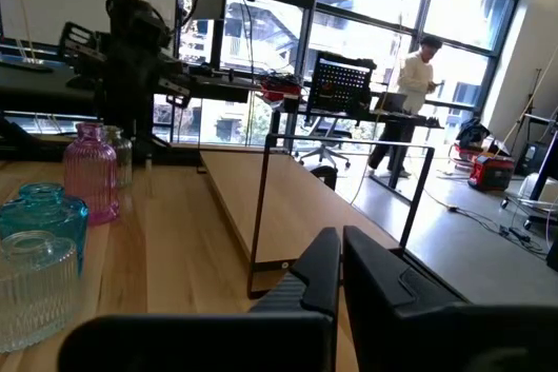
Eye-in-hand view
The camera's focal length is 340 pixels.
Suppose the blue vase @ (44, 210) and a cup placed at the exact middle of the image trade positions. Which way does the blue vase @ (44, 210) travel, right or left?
Right.
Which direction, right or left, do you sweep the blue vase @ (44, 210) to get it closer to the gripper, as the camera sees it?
Right.
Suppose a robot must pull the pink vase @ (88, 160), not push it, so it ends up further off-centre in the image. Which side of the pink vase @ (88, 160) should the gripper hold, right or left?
Left.
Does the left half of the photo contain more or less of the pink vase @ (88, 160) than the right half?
More.
